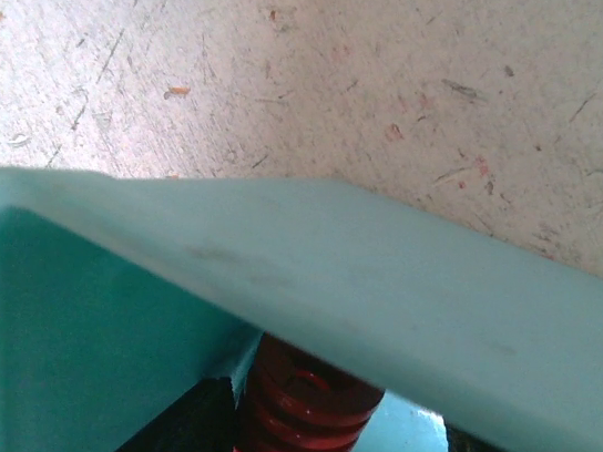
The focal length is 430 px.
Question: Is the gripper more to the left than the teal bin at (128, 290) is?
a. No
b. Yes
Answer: a.

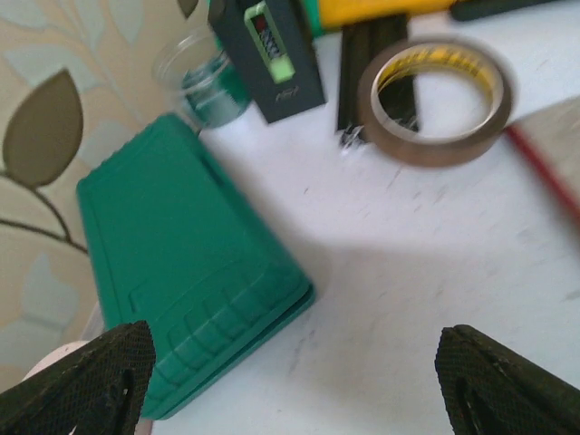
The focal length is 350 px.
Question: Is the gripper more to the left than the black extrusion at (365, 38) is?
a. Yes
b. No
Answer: a.

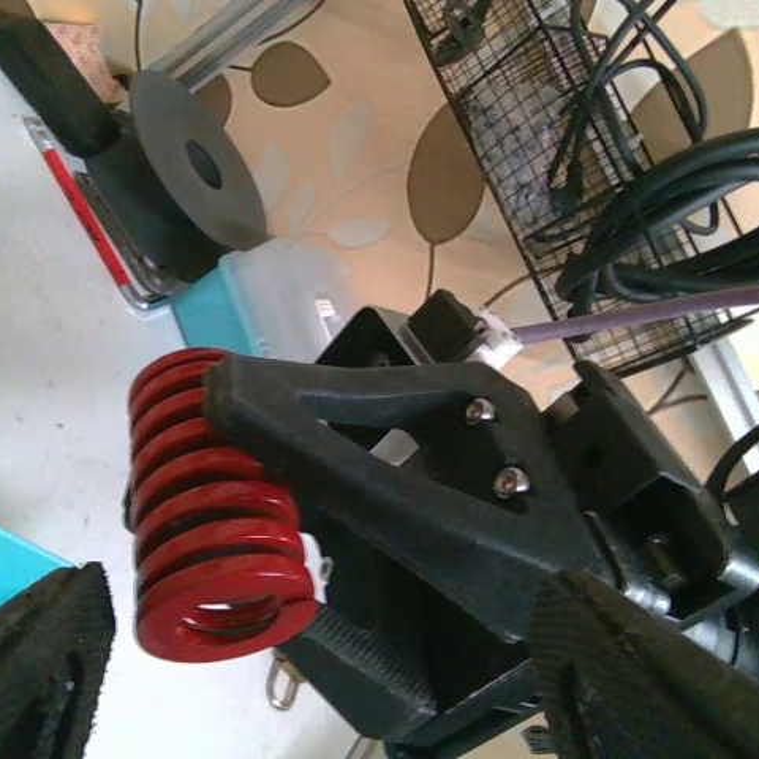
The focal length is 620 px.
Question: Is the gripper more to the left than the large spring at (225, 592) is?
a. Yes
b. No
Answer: b.

